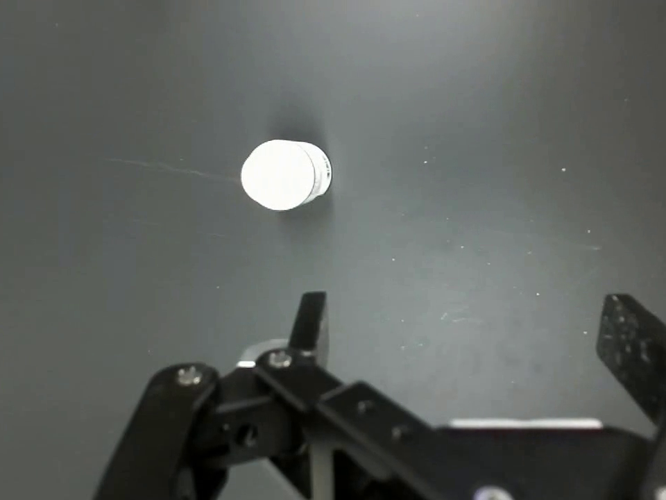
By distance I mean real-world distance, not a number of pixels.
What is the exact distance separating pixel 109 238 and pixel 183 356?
14.6 centimetres

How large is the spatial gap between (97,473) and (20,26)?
490 millimetres

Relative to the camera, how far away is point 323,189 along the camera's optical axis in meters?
0.48

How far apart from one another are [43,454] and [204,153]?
1.361 feet

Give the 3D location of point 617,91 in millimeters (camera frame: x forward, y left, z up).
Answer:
(420, -244, 136)

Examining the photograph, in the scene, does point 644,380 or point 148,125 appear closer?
point 644,380

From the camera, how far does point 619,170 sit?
0.43 metres

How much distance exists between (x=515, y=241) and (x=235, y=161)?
0.913 feet

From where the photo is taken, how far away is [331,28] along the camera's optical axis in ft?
1.52

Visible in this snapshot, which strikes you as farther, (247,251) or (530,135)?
(247,251)

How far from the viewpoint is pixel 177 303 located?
550 mm

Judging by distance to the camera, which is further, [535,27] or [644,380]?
[535,27]

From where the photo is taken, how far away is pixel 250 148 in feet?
1.64

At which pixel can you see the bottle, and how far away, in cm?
(279,174), 41.3 cm

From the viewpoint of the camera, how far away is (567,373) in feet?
1.54

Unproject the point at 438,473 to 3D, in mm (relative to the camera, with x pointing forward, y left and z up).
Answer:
(72, -15, -32)

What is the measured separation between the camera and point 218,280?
1.754 ft

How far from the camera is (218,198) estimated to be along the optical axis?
0.52 meters
